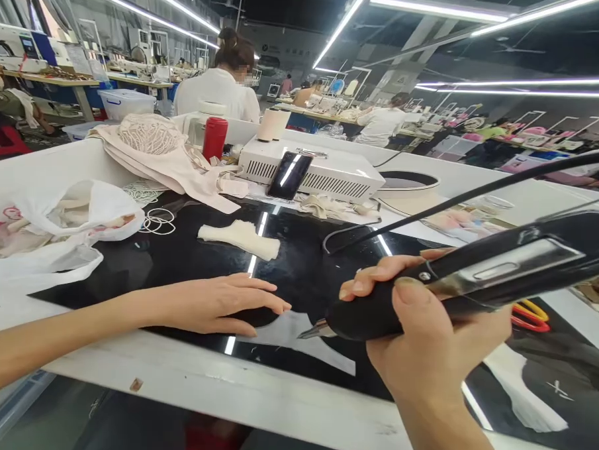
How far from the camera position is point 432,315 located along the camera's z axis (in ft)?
0.45

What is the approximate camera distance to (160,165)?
1.160 feet

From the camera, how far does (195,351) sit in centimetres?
20.7

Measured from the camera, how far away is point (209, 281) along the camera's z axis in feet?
0.78

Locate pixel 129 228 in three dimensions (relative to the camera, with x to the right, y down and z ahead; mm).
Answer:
(-250, 8, 248)

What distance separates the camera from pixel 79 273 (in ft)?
0.51

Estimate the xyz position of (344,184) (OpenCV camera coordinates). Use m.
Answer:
(0.114, -0.148, 0.644)

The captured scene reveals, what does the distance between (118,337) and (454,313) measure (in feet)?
0.97

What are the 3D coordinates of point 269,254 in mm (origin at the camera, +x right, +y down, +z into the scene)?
(-52, 68, 366)

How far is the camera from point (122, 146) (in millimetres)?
295

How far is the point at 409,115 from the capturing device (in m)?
3.36

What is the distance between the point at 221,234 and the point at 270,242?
0.09 m

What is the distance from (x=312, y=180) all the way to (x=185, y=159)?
0.36m

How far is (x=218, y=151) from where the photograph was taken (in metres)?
0.59

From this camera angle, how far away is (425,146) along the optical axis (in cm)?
402.9
